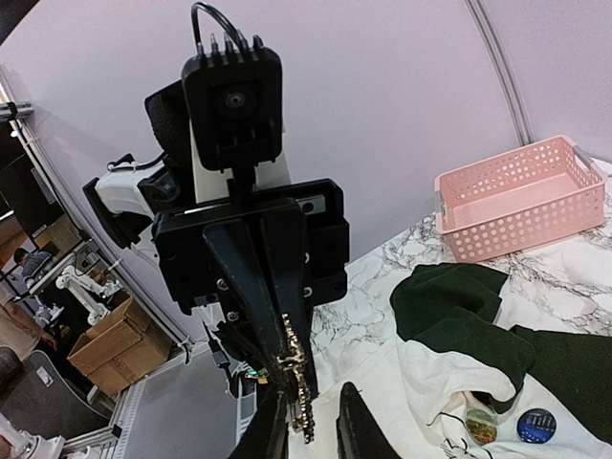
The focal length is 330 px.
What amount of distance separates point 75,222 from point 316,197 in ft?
2.272

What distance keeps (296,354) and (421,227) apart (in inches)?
24.58

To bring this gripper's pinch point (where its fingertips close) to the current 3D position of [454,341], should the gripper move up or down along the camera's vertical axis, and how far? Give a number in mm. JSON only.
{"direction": "down", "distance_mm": 81}

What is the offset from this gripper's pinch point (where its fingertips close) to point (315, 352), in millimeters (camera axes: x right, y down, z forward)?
(13, 159, 437)

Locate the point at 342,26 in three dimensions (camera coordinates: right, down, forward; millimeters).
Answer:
(72, -403, 565)

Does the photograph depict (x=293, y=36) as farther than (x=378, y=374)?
Yes

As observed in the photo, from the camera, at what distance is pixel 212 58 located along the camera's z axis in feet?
0.319

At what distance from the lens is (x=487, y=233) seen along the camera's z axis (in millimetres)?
451

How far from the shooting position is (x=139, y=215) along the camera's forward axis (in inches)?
17.83

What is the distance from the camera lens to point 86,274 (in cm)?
108.7

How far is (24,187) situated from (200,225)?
2.760ft

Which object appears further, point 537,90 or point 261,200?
point 537,90

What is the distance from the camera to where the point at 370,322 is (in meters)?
0.522

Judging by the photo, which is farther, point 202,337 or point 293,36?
point 202,337

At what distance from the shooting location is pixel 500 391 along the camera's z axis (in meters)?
0.251

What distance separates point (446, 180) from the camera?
2.025 ft

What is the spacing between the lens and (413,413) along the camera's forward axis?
339 mm

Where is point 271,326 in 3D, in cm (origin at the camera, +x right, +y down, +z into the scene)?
(-1.3, 3.5, 11.2)

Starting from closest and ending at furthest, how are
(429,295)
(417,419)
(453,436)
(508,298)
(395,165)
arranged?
1. (453,436)
2. (417,419)
3. (508,298)
4. (429,295)
5. (395,165)

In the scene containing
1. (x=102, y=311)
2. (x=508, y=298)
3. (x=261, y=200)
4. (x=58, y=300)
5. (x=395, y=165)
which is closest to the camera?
(x=261, y=200)

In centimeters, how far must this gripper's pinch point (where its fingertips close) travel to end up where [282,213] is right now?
8.0

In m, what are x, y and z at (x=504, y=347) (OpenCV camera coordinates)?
(0.212, 0.128, 0.290)

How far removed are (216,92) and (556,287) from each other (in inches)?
18.61

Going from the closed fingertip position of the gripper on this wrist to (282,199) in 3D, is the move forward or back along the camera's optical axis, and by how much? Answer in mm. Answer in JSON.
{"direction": "forward", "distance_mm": 64}

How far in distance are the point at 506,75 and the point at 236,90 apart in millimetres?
782

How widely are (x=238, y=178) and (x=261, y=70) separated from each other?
6.3 centimetres

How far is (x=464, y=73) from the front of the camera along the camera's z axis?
63.1cm
